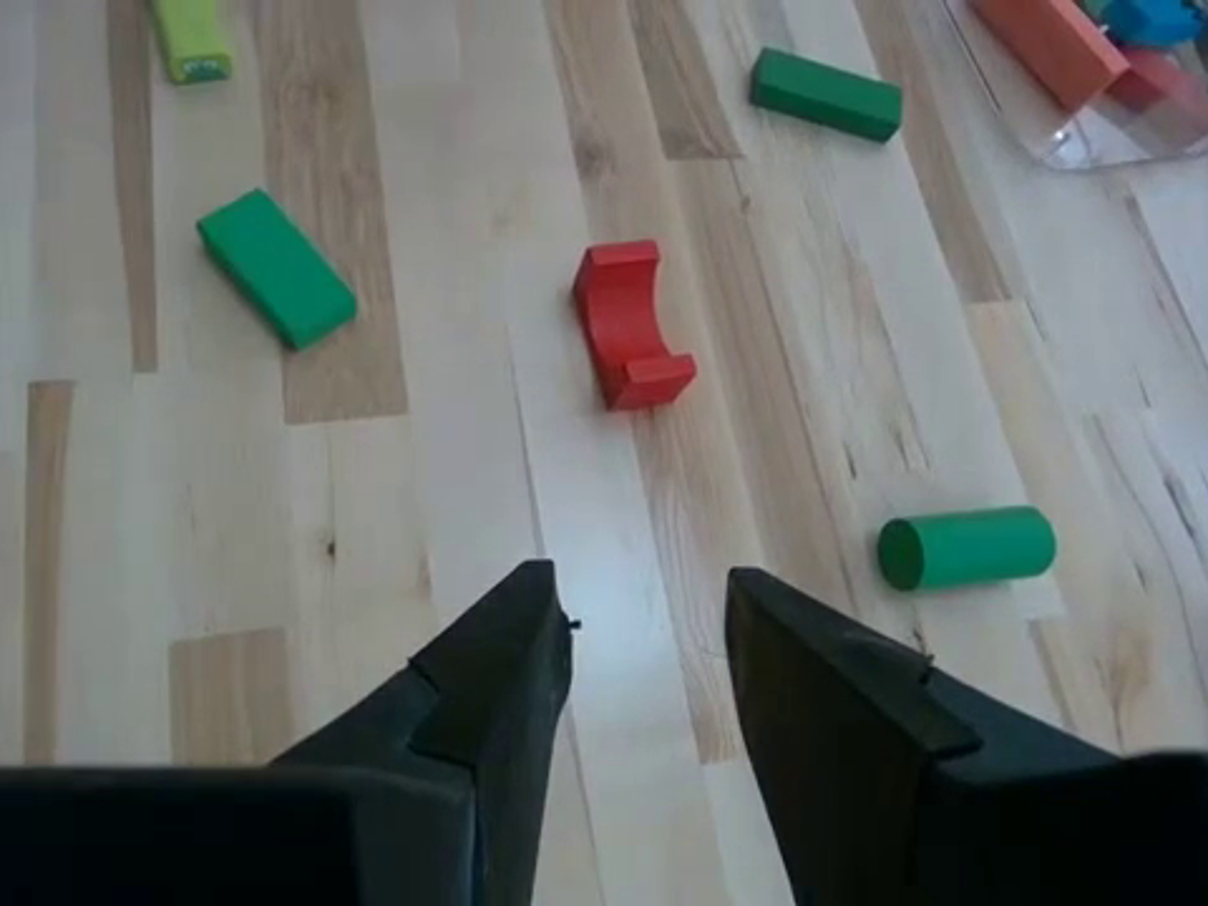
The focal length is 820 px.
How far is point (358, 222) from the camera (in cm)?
33.6
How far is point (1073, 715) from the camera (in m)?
0.329
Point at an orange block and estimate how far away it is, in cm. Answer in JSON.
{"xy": [1068, 64], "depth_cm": 42.6}
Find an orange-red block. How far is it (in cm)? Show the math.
Pixel: (643, 376)
Edge pixels: (608, 245), (656, 404)
Size in pixels = sqrt((656 - 608)**2 + (404 - 245)**2) = 166 px
Physical size ~ 6.5 cm
Distance = focal length * physical size / size in pixels = 820 * 6.5 / 166 = 32.1 cm
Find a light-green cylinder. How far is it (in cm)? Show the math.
Pixel: (985, 544)
Edge pixels: (879, 559), (1054, 538)
Size in pixels = sqrt((1054 - 879)**2 + (559 - 538)**2) = 176 px
Physical size ~ 6.8 cm
Distance = focal length * physical size / size in pixels = 820 * 6.8 / 176 = 31.7 cm
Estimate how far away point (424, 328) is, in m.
0.328
